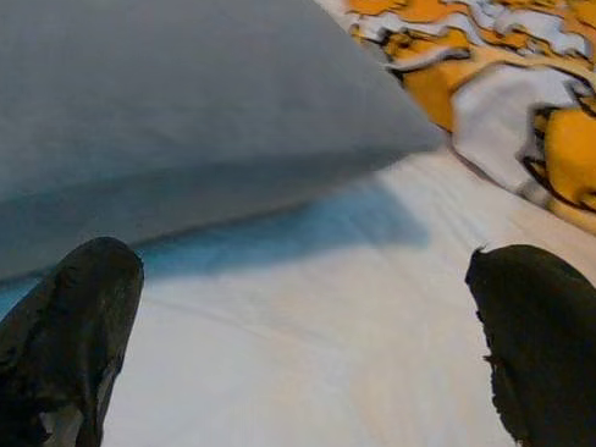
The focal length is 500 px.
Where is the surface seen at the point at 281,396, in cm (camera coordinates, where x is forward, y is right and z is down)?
(27.1, -1.0, 9.5)

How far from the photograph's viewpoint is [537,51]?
559 millimetres

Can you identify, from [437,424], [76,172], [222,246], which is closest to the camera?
[76,172]

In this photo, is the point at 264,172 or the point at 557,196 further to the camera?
the point at 557,196

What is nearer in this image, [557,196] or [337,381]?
[337,381]

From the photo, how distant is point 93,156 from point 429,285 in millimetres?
222

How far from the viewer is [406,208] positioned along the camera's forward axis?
0.383 metres

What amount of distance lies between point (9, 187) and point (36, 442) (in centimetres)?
18.9

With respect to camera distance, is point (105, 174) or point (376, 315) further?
point (376, 315)

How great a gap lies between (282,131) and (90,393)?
205mm

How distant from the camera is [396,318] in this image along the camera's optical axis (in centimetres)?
31.2

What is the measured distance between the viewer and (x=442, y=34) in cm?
56.5

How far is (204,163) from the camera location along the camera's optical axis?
0.249 meters

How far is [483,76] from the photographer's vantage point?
1.373ft

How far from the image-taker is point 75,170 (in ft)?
0.732

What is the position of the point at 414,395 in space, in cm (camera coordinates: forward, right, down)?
(28.0, 6.4, 9.6)

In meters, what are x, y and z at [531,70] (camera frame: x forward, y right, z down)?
(0.417, 0.190, -0.125)

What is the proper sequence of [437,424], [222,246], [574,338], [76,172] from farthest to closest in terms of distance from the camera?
[222,246] → [437,424] → [76,172] → [574,338]

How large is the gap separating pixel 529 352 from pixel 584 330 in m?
0.013

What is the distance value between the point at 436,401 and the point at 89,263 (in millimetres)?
245

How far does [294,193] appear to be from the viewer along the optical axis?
0.971ft

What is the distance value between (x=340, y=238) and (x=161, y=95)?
0.167 meters

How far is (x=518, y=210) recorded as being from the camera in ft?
1.283
